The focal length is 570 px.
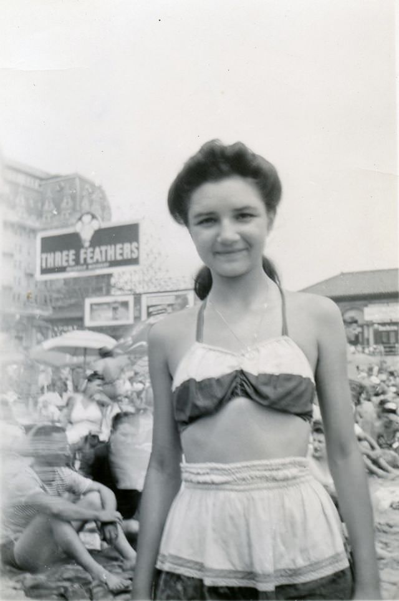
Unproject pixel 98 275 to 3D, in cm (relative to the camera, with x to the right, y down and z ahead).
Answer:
(-31, -8, 178)

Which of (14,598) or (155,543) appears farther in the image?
(14,598)

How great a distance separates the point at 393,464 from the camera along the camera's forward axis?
5.04ft

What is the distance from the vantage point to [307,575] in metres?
1.32

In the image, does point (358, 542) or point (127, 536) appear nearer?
point (358, 542)

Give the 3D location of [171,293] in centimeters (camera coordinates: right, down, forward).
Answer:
(-8, -2, 171)

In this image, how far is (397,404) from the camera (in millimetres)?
1552

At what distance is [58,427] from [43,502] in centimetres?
24

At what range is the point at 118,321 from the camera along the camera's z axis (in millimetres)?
1750

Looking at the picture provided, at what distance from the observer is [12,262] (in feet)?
6.07

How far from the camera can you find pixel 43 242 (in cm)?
184

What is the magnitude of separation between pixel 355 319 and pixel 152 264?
0.61m

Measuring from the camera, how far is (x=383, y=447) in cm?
154

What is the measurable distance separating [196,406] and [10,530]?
87 cm

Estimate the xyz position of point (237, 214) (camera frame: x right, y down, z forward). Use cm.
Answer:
(10, -21, 144)

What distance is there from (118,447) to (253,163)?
919 mm

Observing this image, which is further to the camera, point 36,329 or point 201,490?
point 36,329

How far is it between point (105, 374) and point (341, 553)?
32.5 inches

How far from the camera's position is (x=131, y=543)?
1.70 m

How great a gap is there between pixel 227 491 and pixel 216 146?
86 centimetres

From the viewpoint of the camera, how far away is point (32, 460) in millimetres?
1797
